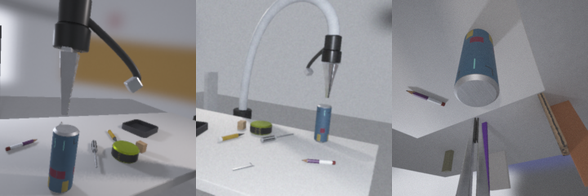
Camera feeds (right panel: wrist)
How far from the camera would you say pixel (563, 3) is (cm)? 93.6 cm.
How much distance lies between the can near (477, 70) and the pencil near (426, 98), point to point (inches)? 9.8 in.
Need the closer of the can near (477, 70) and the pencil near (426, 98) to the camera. The can.
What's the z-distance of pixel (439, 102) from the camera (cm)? 34.0 cm.
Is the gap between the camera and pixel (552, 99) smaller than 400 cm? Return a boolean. True
